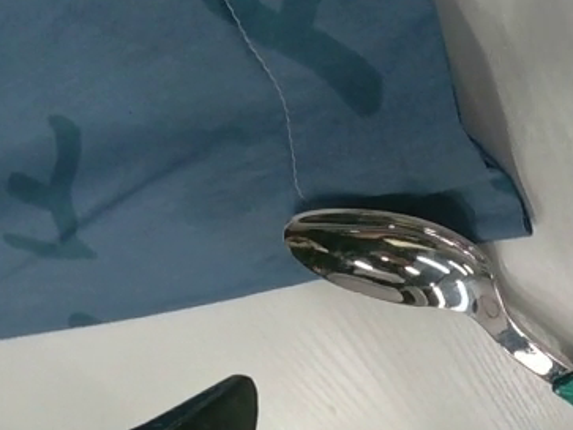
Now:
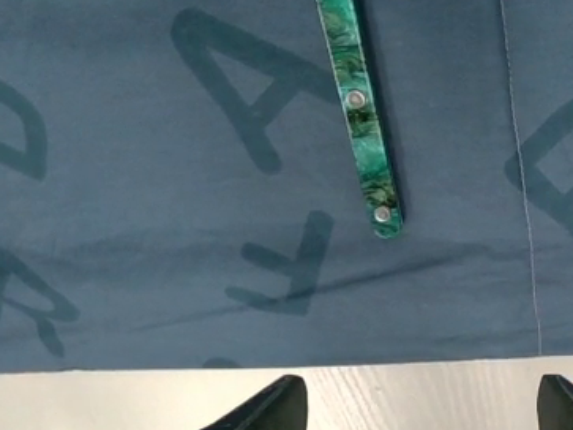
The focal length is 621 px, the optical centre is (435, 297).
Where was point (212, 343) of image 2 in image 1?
[59, 296]
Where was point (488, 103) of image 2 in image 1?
out of view
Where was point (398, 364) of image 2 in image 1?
[251, 298]
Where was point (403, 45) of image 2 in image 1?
out of view
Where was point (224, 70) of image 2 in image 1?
out of view
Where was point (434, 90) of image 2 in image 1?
out of view
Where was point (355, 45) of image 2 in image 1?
out of view
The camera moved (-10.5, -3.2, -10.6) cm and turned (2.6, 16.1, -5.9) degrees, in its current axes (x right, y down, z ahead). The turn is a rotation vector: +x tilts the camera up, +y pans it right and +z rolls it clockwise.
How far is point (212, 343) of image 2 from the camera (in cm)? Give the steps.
In image 1: (59, 296)
Lens distortion: small
With the camera's turn undone = (59, 296) rotated by (-2.6, -16.1, 5.9) degrees = (-236, 268)
Parallax in x = -236 - 212 = -448 px
Pixels from centre = -236 - 435 = -671 px
Depth = (focal length * move right - pixels from centre * move ahead) / parallax = (621 * (-10.5) - (-671) * (-10.6)) / (-448) = (-6520.5 - 7112.6) / (-448) = -13633.1 / (-448) = 30.4 cm
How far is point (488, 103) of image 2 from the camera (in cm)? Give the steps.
In image 1: out of view, so can't triangulate
Depth by eye ~ 20.5 cm
